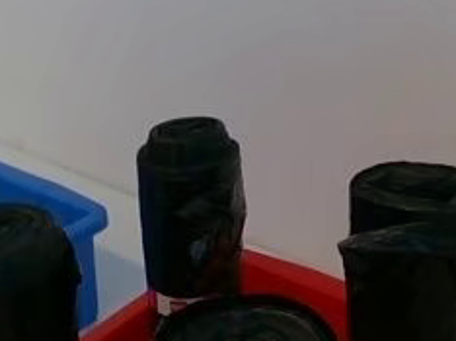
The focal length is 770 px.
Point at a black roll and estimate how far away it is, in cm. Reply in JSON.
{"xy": [191, 195], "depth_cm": 29.1}
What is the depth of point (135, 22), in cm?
51.6
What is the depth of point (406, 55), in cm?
40.9
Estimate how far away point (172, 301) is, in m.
0.315
